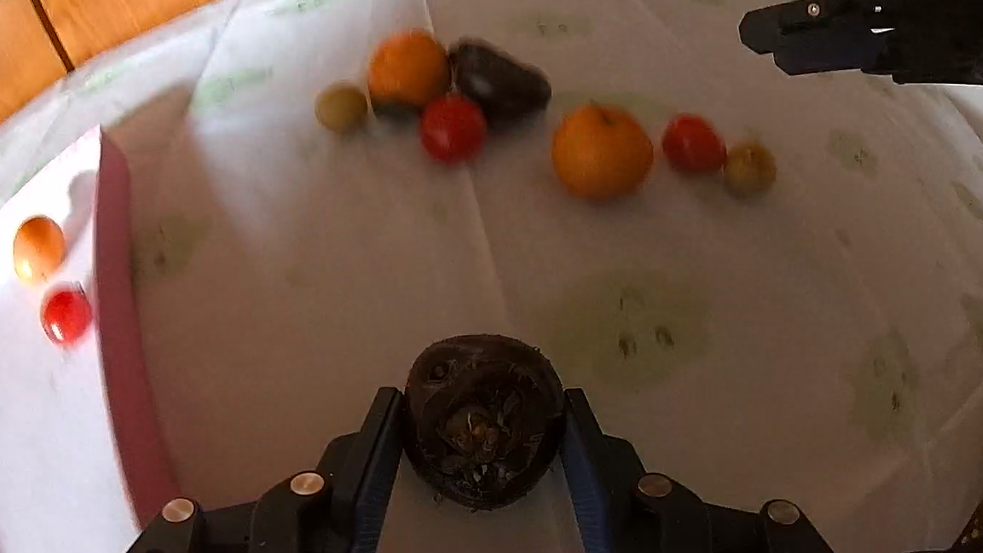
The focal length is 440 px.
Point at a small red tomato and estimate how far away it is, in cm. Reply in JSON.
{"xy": [452, 122], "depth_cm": 17.0}
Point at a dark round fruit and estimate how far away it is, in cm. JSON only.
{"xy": [483, 399], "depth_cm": 10.0}
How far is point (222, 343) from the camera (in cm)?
13.9
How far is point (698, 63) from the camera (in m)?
0.241
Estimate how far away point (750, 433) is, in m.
0.123
